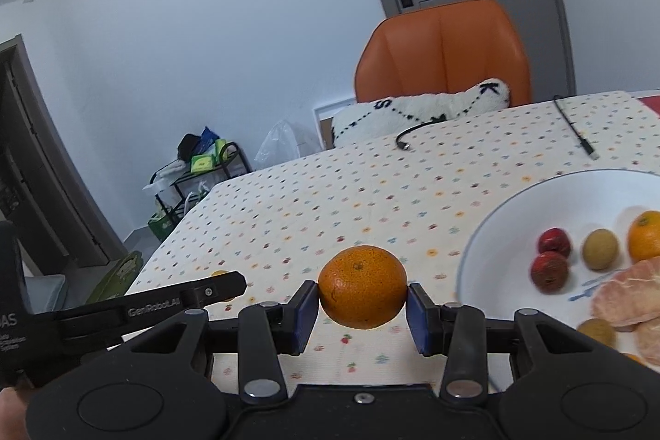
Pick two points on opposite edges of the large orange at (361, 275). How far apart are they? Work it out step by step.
True span ≈ 3.3 cm
Edge pixels: (358, 246), (367, 328)
Span in pixels = √((367 − 358)² + (328 − 246)²) = 82 px
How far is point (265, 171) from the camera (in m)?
0.56
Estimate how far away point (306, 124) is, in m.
1.80
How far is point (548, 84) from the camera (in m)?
1.54
